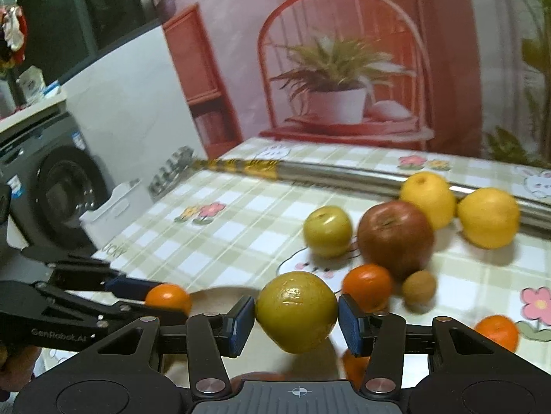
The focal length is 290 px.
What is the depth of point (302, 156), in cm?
49.3
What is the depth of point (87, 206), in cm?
119.1
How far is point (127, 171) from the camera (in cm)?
134.7
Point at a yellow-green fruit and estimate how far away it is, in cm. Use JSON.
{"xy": [296, 313], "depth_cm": 13.3}
